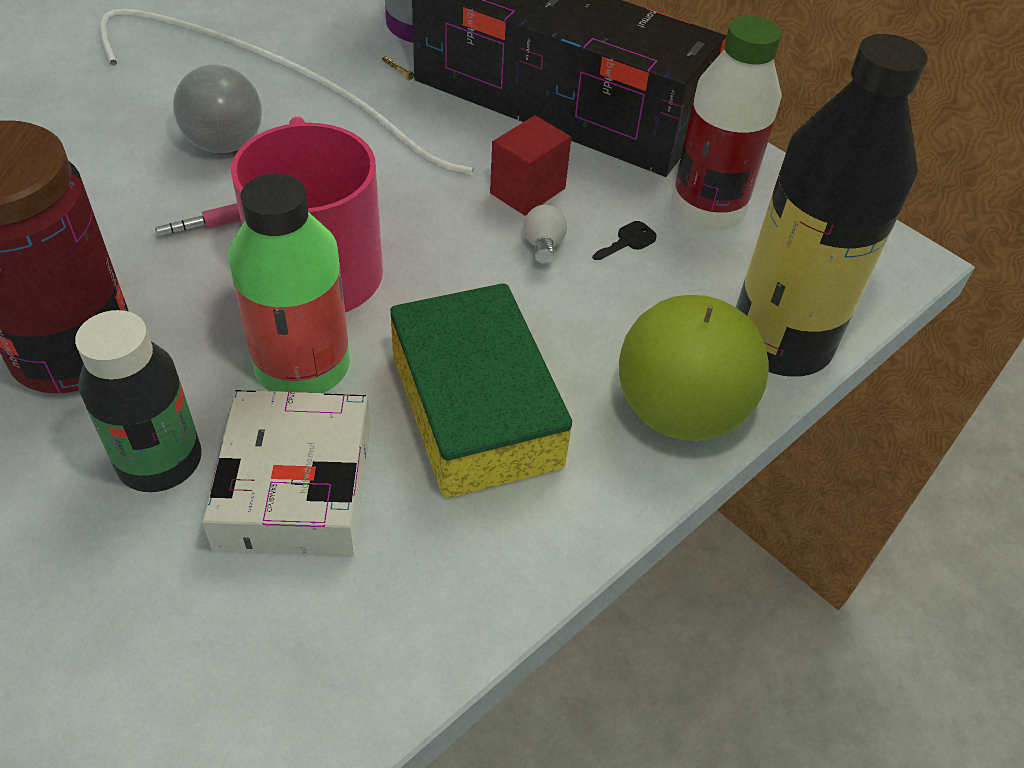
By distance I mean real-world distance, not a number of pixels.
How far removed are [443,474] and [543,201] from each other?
240 mm

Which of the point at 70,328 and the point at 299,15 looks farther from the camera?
the point at 299,15

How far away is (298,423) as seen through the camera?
0.492 m

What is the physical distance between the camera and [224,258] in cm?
60.3

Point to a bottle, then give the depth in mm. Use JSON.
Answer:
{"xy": [729, 127], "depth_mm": 583}

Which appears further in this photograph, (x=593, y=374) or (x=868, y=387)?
(x=868, y=387)

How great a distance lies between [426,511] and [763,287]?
0.714ft

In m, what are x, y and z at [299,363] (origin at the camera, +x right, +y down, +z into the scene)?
(-0.111, -0.011, 0.515)

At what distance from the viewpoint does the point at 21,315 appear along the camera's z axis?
47.7 cm

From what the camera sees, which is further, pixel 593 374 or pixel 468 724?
pixel 593 374

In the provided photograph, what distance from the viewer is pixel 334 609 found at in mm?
459

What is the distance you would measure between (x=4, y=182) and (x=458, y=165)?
0.302m

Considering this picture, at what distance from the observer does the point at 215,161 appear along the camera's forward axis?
26.06 inches

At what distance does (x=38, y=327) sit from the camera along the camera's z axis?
1.590ft

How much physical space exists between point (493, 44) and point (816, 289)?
0.981 ft

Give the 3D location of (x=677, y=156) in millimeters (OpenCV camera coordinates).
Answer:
(114, -157, 679)

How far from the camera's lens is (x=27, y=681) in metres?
0.429

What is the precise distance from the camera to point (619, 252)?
62.5cm
